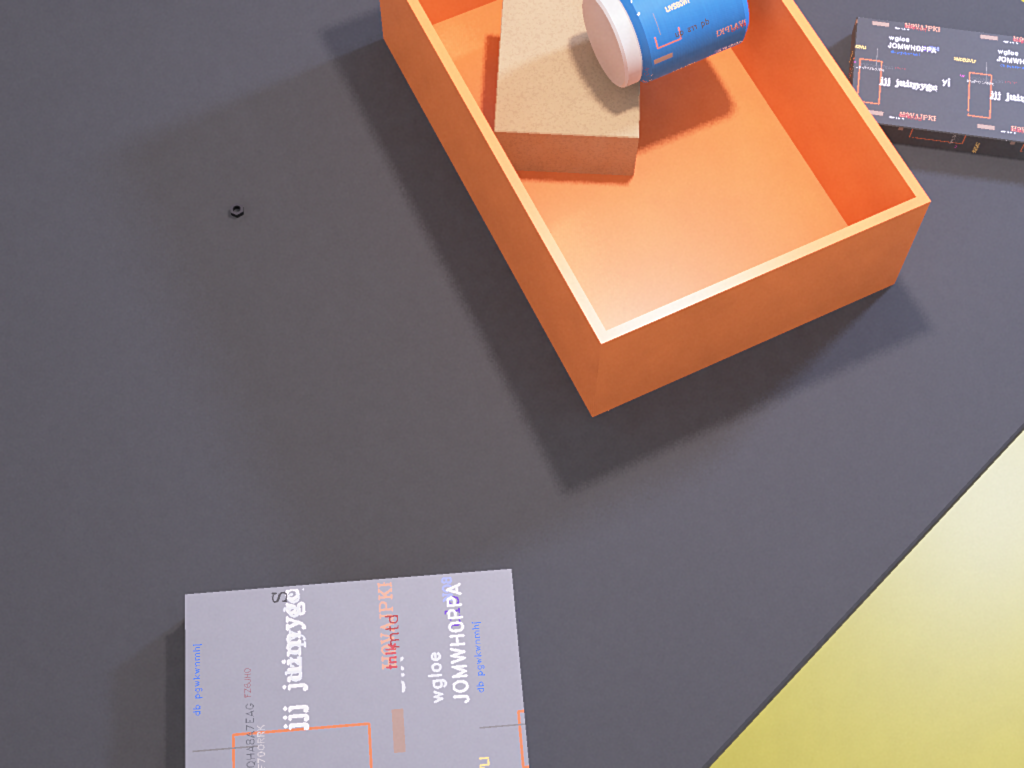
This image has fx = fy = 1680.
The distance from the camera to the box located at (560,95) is 1.29 m.
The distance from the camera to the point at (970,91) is 1.34 m.
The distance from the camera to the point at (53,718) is 1.14 m.
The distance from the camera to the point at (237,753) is 1.10 m.
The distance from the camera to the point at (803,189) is 1.32 m.
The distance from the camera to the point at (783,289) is 1.19 m.
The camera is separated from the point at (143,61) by 1.37 m.
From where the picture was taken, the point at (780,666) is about 1.16 m away.
